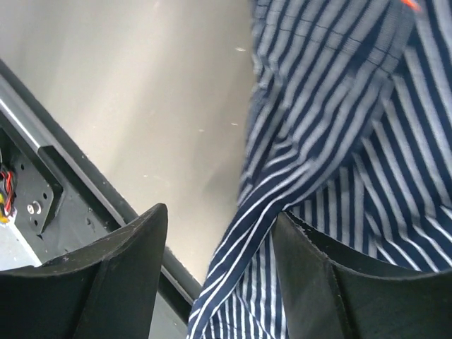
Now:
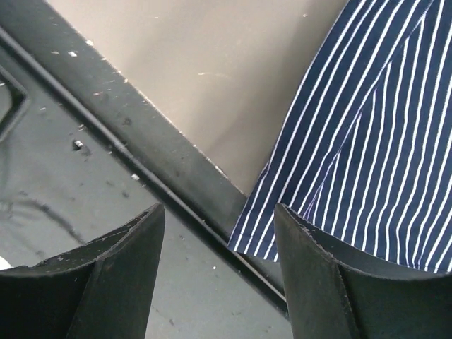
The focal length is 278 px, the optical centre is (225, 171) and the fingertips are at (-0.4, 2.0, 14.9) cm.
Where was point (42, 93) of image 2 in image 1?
[69, 187]
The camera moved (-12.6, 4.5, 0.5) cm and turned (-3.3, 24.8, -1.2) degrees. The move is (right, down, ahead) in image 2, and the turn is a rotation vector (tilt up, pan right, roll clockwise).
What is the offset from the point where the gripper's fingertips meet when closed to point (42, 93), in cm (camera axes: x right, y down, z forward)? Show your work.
Match in image 1: (69, 187)
Lens distortion: small
Without the rotation = (69, 187) rotated by (3.3, -24.8, 1.2) degrees = (-159, 168)
Parallax in x = -159 - 42 = -201 px
Pixels from centre = -159 - 225 = -384 px
Depth = (focal length × move right - pixels from centre × move ahead) / parallax = (278 × (-12.6) - (-384) × 0.5) / (-201) = (-3502.8 - (-192)) / (-201) = -3310.8 / (-201) = 16.5 cm
Right of the camera ≈ -11.1 cm
Down from the camera ≈ -4.7 cm
Offset = (right, down, depth) - fingertips = (-11.1, -4.7, 16.5) - (-0.4, 2.0, 14.9) = (-10.7, -6.7, 1.6) cm
Between the fingers? no
